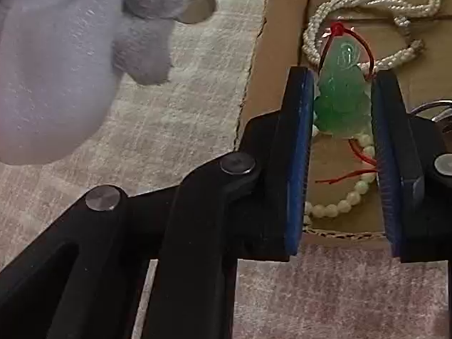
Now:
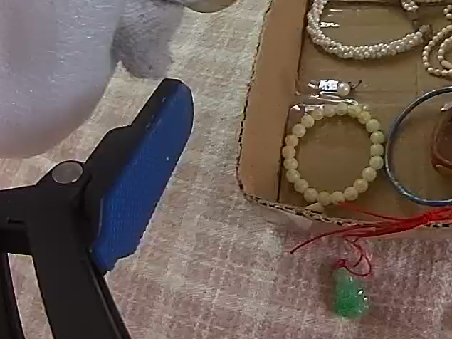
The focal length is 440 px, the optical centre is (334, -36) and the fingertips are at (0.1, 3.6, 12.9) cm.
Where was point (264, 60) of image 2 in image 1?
[256, 80]
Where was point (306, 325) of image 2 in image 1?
[303, 331]
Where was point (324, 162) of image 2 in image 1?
[318, 176]
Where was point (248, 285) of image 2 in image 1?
[248, 293]
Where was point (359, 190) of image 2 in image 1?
[352, 203]
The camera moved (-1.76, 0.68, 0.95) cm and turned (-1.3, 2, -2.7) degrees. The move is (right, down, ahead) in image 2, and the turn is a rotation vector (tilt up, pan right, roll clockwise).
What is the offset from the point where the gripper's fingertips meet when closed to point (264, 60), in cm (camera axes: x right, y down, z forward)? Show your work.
In image 1: (256, 80)
Lens distortion: small
With the camera's turn undone = (256, 80) rotated by (1.3, -2, 2.7) degrees = (235, 66)
Shift in x = 235 - 264 = -29 px
Pixels from centre = 235 - 334 = -99 px
Depth = (focal length × move right - pixels from centre × move ahead) / shift = (440 × (-1.76) - (-99) × 0.95) / (-29) = (-774.4 - (-94.05)) / (-29) = -680.35 / (-29) = 23.5 cm
Right of the camera = (x - centre x) × depth / focal length = (264 - 334) × 23.5 / 440 = -3.7 cm
Down from the camera = (y - centre y) × depth / focal length = (60 - (-36)) × 23.5 / 440 = 5.1 cm
From the fingertips = (right, down, depth) - fingertips = (-3.7, 5.1, 23.5) - (0.1, 3.6, 12.9) = (-3.8, 1.5, 10.6) cm
Between the fingers? no
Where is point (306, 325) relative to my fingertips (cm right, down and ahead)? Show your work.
In image 1: (303, 331)
Lens distortion: too large to triangulate
Depth ≈ 16.5 cm
Right of the camera ≈ -1.4 cm
Down from the camera ≈ 18.2 cm
From the fingertips = (right, down, depth) - fingertips = (-1.4, 18.2, 16.5) - (0.1, 3.6, 12.9) = (-1.5, 14.6, 3.6) cm
Between the fingers? no
